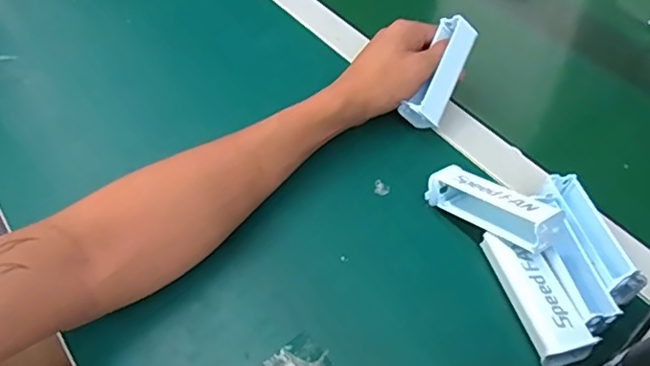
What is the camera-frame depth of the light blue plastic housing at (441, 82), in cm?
52.1
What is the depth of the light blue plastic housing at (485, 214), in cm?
42.6
